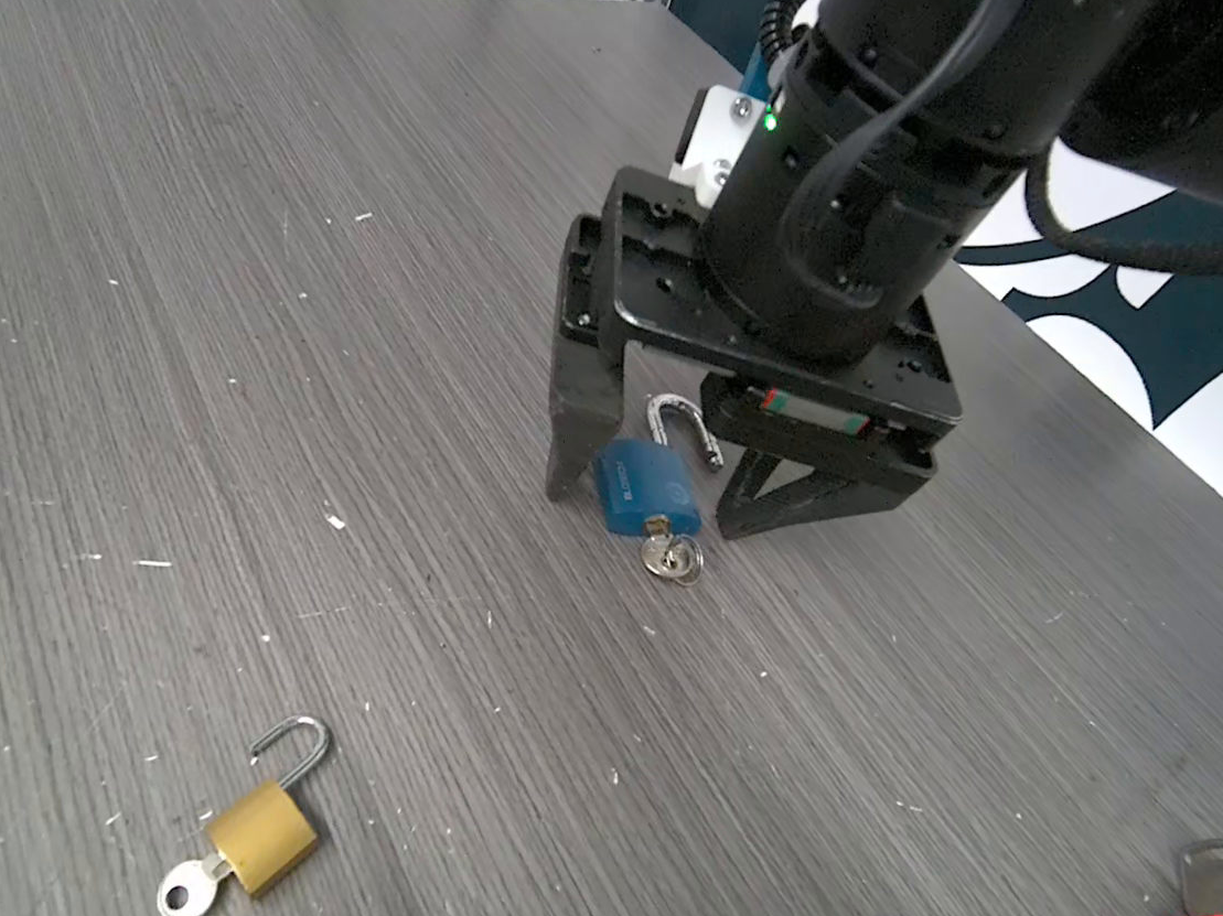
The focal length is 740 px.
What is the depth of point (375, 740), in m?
0.22
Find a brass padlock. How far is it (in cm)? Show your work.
Location: (264, 837)
Edges: (227, 810), (302, 859)
Span in the image = √((302 − 227)² + (859 − 810)²) = 90 px
Actual span ≈ 2.2 cm
Distance from the camera = focal length × actual span / span in the image = 740 × 2.2 / 90 = 18.1 cm
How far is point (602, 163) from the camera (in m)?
0.46
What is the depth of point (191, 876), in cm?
18.1
